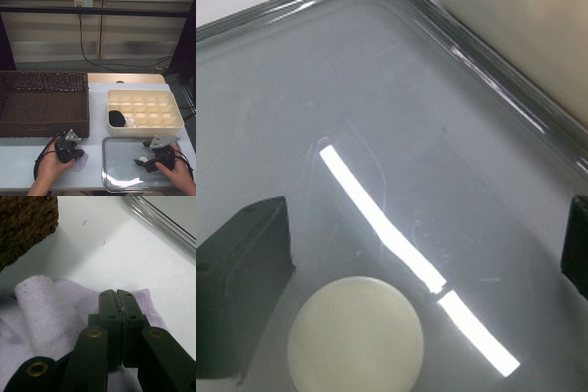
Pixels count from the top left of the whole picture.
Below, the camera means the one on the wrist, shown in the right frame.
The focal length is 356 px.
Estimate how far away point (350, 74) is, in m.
0.15
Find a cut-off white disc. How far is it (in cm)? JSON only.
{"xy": [355, 335], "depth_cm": 9.4}
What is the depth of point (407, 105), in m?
0.14
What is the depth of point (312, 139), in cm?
13.1
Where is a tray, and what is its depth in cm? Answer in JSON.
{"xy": [213, 123], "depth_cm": 13.5}
